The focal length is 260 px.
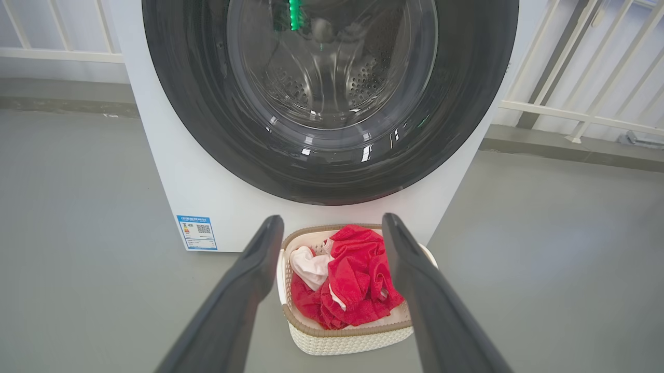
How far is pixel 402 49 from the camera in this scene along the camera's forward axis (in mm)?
410

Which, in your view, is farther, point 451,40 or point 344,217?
point 344,217

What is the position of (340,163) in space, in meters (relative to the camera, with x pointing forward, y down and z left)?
(0.468, -0.029, -0.018)

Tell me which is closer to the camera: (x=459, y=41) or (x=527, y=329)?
(x=459, y=41)

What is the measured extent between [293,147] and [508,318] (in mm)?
626

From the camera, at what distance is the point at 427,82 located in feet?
1.357

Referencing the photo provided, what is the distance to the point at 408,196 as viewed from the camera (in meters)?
0.522

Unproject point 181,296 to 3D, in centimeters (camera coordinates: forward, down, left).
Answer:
(50.2, 23.6, 30.1)

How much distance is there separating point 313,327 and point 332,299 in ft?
0.253

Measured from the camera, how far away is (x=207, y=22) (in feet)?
1.097

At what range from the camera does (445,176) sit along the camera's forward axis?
0.490 metres

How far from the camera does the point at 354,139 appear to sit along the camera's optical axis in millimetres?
475

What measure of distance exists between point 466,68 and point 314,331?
45.2cm

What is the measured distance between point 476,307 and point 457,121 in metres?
0.441

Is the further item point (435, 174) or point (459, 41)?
point (435, 174)

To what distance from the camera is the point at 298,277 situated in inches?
21.45

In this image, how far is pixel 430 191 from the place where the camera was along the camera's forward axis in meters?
0.512

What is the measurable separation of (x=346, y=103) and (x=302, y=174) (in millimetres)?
156

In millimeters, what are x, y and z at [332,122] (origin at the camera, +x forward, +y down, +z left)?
(480, -110, -5)

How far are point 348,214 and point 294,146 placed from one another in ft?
0.661

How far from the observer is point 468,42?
0.349 metres
